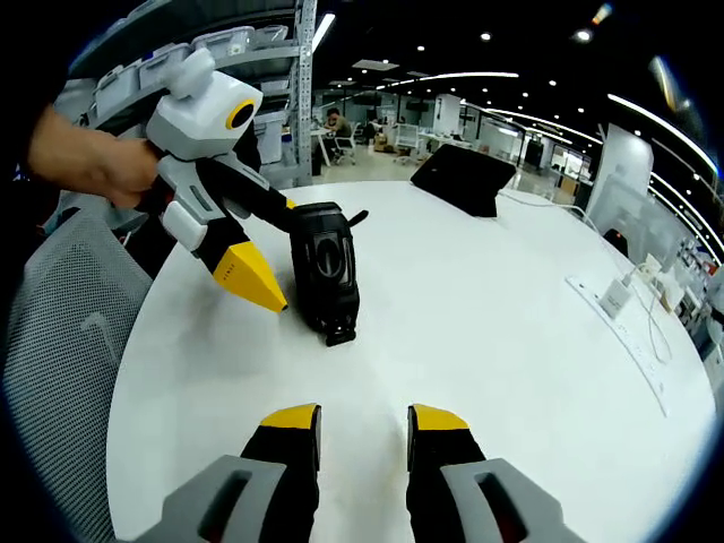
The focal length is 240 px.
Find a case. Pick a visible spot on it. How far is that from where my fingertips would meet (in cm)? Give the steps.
Where the fingertips would meet: pixel (371, 398), depth: about 12.5 cm
Case: pixel (326, 266), depth: about 16.2 cm
Ahead = object depth - fingertip depth = 16.2 - 12.5 = 3.7 cm
Right of the fingertips: about -3.0 cm
Down from the fingertips: about -7.7 cm
Total distance = sqrt(ahead^2 + right^2 + down^2) = sqrt(3.7^2 + (-3.0)^2 + (-7.7)^2) = 9.1 cm
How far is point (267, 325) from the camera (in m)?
0.196
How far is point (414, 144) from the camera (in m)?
4.324
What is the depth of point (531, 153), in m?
3.965
